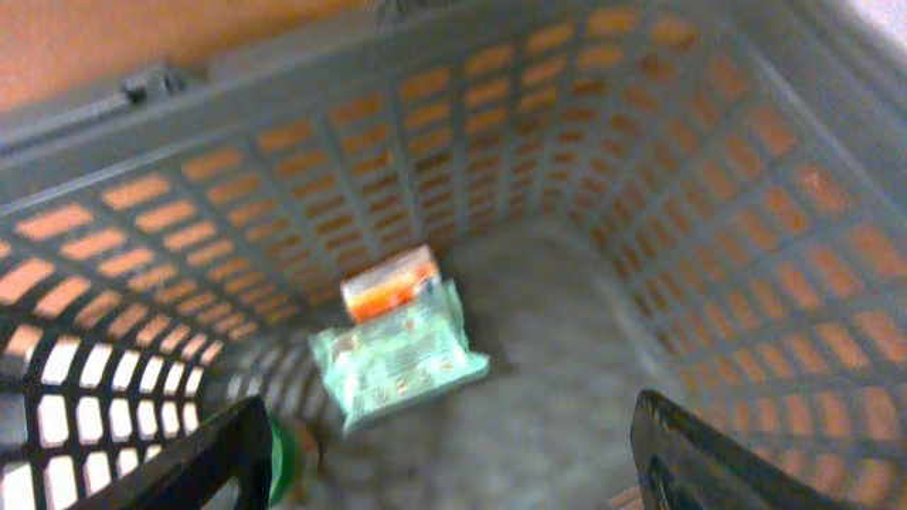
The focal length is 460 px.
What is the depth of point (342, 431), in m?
0.36
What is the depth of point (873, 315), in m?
0.21
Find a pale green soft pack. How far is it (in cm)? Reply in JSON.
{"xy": [391, 361], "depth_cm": 35.9}
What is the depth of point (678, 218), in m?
0.31
